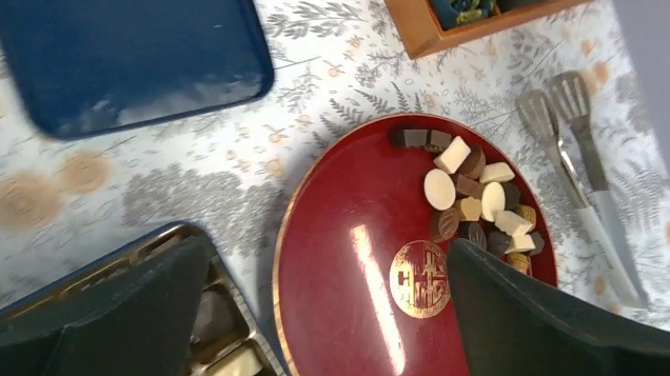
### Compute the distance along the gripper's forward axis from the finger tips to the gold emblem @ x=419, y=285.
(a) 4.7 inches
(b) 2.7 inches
(a)

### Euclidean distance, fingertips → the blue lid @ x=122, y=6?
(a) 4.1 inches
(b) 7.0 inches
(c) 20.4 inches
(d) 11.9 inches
(d)

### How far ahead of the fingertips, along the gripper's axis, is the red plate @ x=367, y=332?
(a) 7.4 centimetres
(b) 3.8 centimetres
(a)

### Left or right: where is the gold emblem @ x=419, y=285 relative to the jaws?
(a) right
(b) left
(a)

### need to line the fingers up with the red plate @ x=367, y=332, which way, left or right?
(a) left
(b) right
(b)

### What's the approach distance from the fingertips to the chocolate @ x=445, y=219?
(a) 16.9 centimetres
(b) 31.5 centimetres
(a)

